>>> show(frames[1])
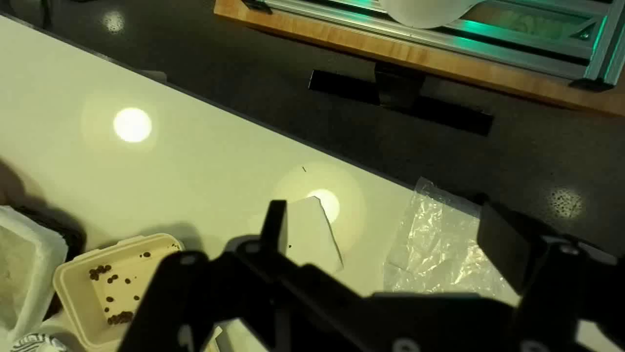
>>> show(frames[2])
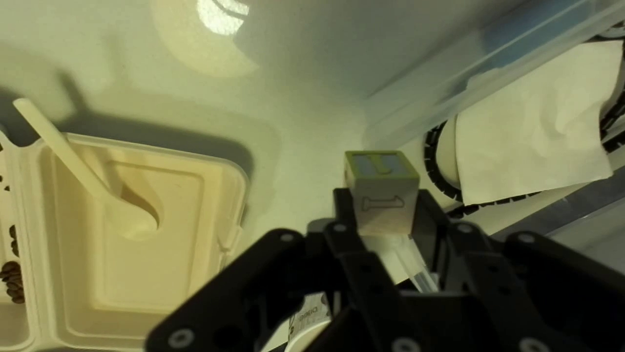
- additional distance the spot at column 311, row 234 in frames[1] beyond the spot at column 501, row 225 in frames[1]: 42 cm
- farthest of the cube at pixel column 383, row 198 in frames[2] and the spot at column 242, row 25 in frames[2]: The spot at column 242, row 25 in frames[2]
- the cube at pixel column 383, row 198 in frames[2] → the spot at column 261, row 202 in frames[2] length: 19 cm
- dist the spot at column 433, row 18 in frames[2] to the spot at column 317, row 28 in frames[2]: 8 cm
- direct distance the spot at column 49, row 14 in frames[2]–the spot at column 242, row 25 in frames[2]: 12 cm
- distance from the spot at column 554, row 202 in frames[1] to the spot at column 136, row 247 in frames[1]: 127 cm
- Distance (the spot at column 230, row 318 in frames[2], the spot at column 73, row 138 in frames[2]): 21 cm
